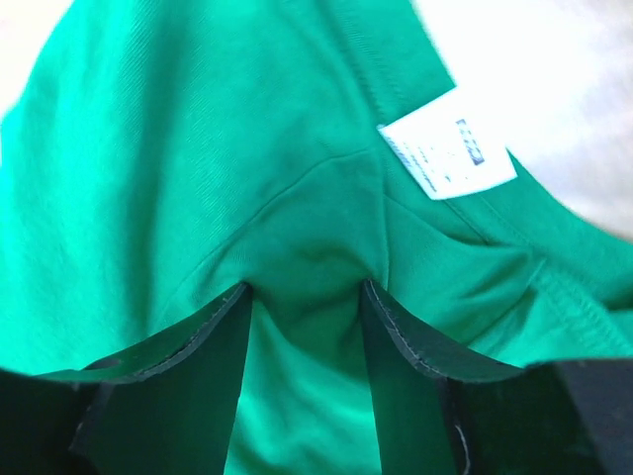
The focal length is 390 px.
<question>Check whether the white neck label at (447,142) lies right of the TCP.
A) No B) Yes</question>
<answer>B</answer>
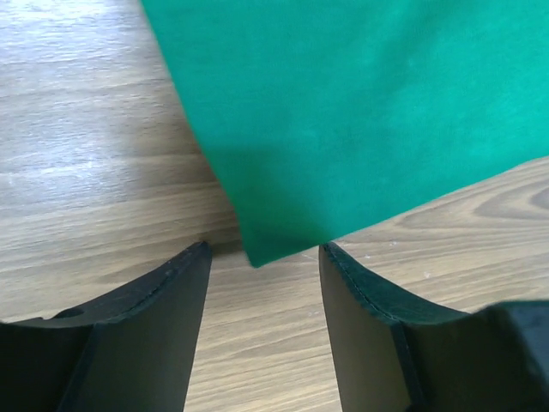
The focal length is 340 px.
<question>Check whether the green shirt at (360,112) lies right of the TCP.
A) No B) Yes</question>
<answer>B</answer>
